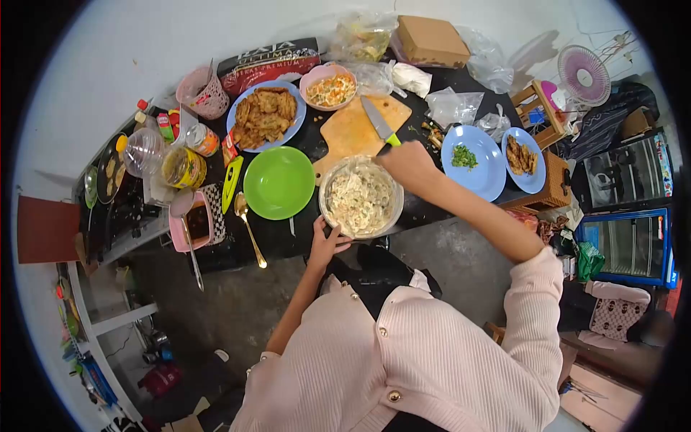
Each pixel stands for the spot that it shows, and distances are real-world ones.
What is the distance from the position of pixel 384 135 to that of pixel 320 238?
307 millimetres

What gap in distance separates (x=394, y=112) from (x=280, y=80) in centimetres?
33.8

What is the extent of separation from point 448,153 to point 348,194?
0.964 ft

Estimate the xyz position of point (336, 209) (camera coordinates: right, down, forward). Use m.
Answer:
(-0.033, -0.030, 0.521)

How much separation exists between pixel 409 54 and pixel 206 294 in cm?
171.6

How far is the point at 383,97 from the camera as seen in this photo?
0.529 m

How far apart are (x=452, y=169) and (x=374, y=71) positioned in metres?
0.367

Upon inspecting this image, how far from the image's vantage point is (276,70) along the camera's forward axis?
486 mm

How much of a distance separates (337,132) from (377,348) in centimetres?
48.7

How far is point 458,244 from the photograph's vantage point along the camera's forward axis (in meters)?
1.344

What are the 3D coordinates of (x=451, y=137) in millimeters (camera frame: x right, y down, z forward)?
(276, -232, 529)

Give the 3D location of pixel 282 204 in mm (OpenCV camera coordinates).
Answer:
(-156, -40, 492)

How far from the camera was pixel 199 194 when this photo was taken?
1.582ft

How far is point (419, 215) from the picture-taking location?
1.786 ft

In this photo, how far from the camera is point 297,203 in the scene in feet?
1.631

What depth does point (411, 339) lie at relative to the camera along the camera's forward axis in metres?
0.198

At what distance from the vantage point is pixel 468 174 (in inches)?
21.45

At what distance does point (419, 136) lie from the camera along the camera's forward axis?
1.808 feet
